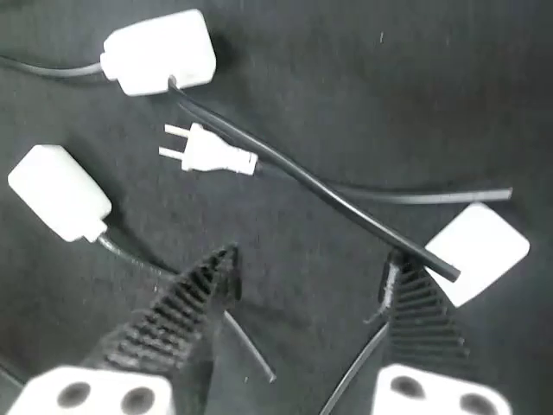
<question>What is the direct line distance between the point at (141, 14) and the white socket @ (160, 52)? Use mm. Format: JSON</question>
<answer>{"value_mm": 39}</answer>
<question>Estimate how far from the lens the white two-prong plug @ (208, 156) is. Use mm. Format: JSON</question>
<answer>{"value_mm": 211}</answer>
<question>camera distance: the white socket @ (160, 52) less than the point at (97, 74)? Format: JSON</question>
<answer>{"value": true}</answer>
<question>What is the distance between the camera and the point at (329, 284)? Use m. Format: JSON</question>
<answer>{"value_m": 0.222}</answer>
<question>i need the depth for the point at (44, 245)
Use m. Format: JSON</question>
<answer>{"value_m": 0.240}</answer>
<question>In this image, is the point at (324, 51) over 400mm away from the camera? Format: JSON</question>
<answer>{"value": false}</answer>
